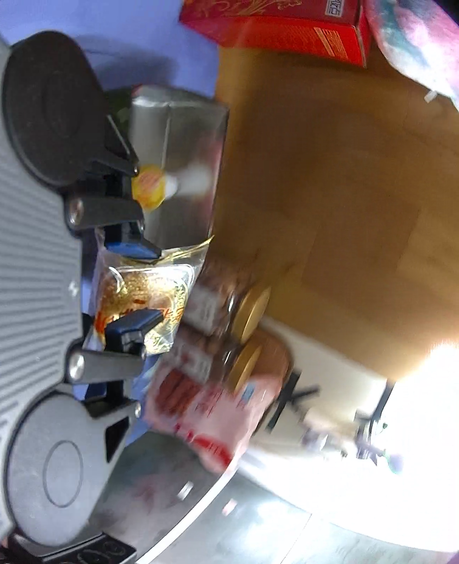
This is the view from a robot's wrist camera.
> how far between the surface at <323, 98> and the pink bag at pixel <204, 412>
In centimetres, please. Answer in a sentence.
distance from the surface at <323, 98> to the pink bag at pixel <204, 412> is roughly 53 centimetres
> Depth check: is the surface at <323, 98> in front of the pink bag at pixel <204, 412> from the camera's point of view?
Yes.
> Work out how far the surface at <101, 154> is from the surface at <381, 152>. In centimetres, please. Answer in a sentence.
Taking depth into account, the surface at <101, 154> and the surface at <381, 152> are 31 centimetres apart.
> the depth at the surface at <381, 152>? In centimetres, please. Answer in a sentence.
Looking through the camera, the surface at <381, 152> is about 23 centimetres away.
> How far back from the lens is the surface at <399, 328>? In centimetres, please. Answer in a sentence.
The surface at <399, 328> lies at roughly 29 centimetres from the camera.
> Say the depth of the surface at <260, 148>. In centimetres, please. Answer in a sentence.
Relative to the camera, the surface at <260, 148> sits at a depth of 32 centimetres.
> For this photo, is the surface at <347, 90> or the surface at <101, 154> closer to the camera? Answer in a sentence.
Out of the surface at <347, 90> and the surface at <101, 154>, closest to the camera is the surface at <101, 154>.
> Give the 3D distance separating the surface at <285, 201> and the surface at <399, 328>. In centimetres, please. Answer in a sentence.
The estimated distance from the surface at <399, 328> to the surface at <285, 201> is 24 centimetres.
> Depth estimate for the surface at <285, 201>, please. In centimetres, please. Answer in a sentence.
Looking through the camera, the surface at <285, 201> is about 34 centimetres away.
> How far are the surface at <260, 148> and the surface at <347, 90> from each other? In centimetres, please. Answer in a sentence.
A string stretched from the surface at <260, 148> to the surface at <347, 90> would measure 15 centimetres.
